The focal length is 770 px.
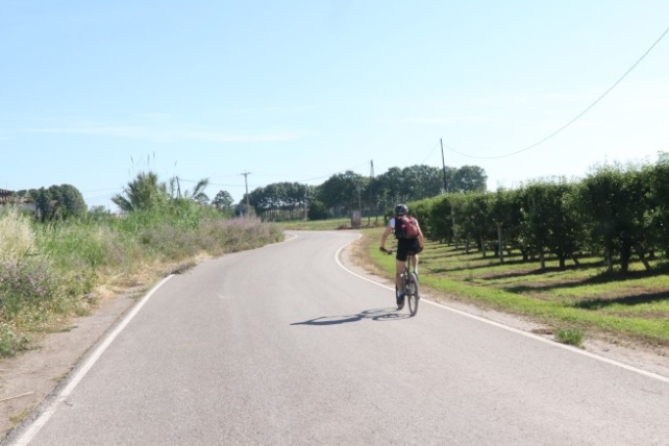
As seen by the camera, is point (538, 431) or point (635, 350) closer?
point (538, 431)

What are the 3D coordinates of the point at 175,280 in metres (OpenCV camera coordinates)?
(-5.04, 1.86, 24.92)

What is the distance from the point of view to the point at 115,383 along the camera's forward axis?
29.3 ft

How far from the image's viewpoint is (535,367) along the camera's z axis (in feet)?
28.8

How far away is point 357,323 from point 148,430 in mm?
6536

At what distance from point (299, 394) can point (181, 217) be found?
36197 millimetres

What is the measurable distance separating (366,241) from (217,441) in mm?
50696

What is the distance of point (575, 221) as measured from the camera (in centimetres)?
2545

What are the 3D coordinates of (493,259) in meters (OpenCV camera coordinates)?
(7.12, 1.66, 33.83)

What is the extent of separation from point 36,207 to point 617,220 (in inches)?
714

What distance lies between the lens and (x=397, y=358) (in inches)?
375

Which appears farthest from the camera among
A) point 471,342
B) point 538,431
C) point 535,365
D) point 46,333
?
point 46,333

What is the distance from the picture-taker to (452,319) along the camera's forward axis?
13.2 meters

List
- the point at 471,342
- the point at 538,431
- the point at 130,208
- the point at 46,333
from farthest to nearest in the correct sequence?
1. the point at 130,208
2. the point at 46,333
3. the point at 471,342
4. the point at 538,431

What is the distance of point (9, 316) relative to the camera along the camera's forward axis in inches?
544

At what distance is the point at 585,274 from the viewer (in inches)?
941

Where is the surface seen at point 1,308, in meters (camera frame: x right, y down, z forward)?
(-5.76, 1.50, 13.78)

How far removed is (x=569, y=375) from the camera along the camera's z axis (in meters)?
8.27

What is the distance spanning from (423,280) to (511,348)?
1216 cm

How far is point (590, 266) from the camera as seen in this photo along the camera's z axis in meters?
26.7

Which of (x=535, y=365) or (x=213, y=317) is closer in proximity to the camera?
(x=535, y=365)

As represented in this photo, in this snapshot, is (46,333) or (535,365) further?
(46,333)

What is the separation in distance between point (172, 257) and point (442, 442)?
1218 inches
